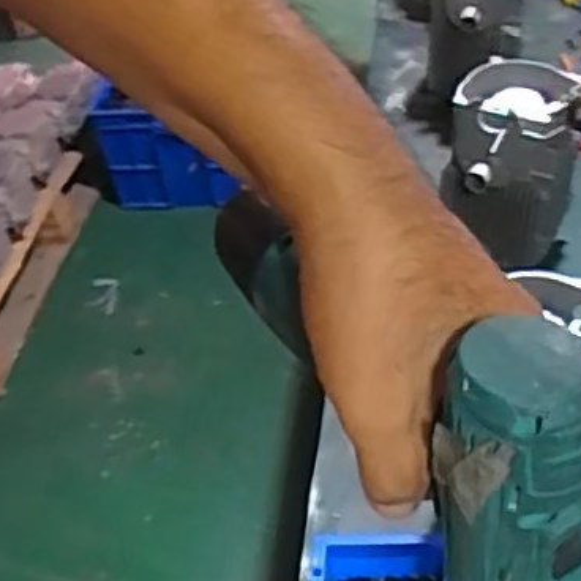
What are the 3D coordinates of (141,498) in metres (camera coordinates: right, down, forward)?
(-0.286, 0.405, 1.754)

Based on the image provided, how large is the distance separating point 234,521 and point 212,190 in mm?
966

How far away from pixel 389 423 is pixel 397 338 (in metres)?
0.03

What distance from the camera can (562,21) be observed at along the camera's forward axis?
4.814ft

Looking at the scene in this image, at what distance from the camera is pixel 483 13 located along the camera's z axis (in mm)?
1219

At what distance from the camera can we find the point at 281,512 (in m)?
1.70

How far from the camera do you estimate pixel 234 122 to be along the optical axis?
0.946 ft

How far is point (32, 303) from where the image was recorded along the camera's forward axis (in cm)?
220.8

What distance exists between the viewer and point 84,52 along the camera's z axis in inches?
12.63

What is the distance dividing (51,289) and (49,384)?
0.30 m

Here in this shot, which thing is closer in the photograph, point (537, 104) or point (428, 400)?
point (428, 400)

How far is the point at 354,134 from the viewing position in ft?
0.92

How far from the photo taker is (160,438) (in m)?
1.88

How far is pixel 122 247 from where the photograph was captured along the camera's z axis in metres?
2.38

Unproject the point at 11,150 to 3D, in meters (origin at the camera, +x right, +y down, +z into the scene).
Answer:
(-0.653, -0.317, 2.333)

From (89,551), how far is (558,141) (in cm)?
116.0

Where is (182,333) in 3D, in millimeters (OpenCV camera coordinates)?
(-239, 106, 2098)

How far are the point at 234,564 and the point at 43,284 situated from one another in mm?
920

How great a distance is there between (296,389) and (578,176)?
0.91 m
